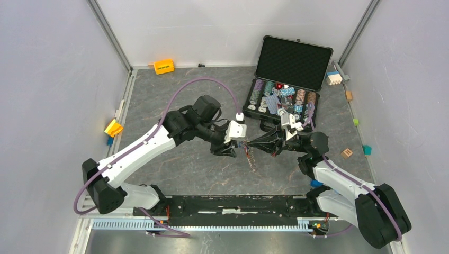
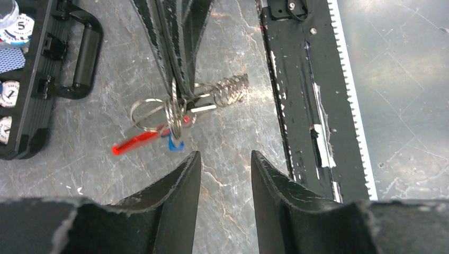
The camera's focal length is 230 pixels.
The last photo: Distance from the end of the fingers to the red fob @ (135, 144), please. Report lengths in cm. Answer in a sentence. The fingertips are 25.9 cm from the red fob @ (135, 144).
